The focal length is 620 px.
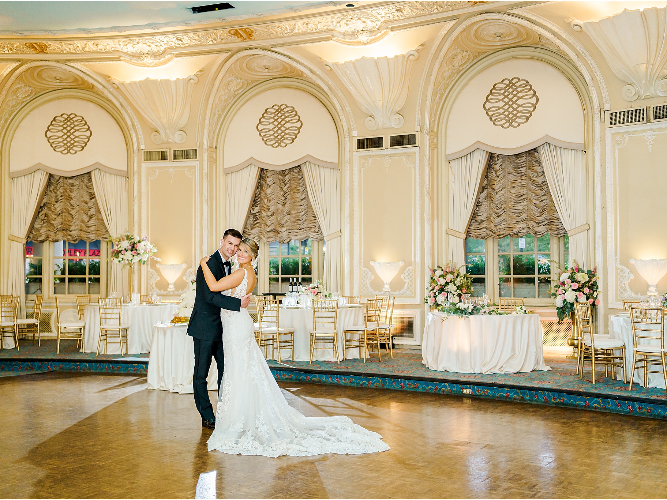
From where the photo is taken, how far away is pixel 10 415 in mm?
5984

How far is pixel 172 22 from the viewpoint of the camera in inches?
389

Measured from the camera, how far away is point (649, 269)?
28.6ft

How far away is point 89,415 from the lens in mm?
5997

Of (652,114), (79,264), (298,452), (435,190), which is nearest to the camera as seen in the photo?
(298,452)

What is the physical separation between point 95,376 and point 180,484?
5.27 metres

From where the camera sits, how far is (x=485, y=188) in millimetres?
10506

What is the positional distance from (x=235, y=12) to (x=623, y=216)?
21.5ft

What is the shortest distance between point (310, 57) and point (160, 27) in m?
2.45

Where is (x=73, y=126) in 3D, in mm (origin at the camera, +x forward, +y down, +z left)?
(12291, -2415, 5085)

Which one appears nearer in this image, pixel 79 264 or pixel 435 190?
pixel 435 190

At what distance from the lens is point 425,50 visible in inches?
390

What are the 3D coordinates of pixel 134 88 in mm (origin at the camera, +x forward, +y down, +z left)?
(11206, -2886, 3559)

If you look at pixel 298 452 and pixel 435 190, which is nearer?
pixel 298 452

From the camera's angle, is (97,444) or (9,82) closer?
(97,444)

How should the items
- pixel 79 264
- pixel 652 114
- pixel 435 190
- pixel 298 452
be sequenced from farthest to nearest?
pixel 79 264
pixel 435 190
pixel 652 114
pixel 298 452

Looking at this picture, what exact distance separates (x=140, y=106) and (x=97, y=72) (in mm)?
931

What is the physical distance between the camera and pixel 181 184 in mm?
11723

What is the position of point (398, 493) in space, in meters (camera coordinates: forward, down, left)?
(3.67, 1.44, -0.38)

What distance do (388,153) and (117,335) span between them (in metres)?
5.36

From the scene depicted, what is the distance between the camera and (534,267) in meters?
10.4

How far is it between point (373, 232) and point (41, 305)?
6456 millimetres

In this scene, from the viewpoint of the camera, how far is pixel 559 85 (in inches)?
390
